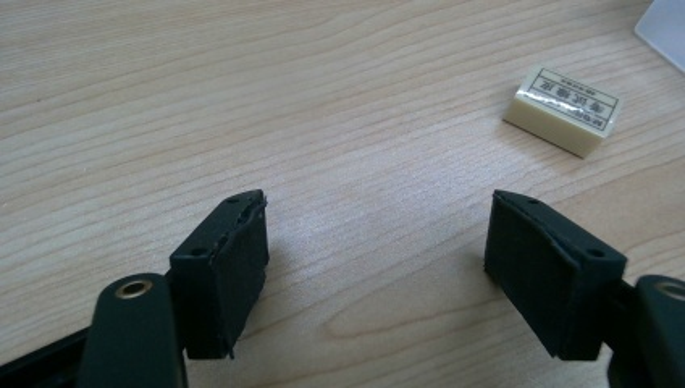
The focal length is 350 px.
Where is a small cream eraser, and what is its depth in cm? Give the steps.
Position in the image: (563, 109)
Edges: (549, 140), (577, 81)
Size in the image = √((577 − 549)² + (140 − 81)²) = 65 px
Physical size ≈ 2.3 cm
Depth = focal length × physical size ÷ size in the image = 350 × 2.3 ÷ 65 = 12.4 cm
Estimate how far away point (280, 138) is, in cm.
13.0
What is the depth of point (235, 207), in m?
0.082
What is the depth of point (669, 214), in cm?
11.4
